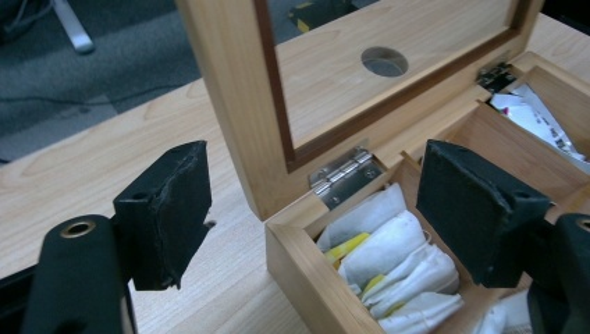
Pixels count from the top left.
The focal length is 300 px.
[request] Give the depth of point 228,242 relative to the camera.
[reply] roughly 7.9 inches
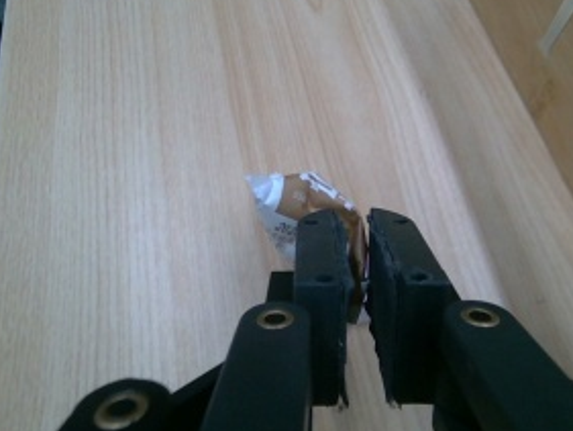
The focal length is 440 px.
[request] Give the depth of point 537,74 relative to the camera.
[reply] roughly 5.9 inches
